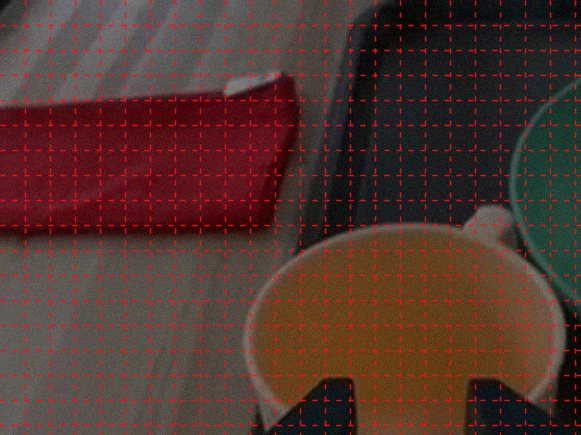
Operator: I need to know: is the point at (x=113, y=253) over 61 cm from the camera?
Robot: nope
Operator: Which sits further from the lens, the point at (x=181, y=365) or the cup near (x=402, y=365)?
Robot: the point at (x=181, y=365)
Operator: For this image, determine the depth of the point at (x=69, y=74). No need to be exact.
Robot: 58 cm
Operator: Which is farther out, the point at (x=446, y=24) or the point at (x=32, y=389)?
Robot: the point at (x=446, y=24)
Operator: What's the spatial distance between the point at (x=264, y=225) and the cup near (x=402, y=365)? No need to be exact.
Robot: 16 cm
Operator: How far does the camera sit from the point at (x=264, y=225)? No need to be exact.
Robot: 42 cm
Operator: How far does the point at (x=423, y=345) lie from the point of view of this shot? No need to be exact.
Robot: 27 cm
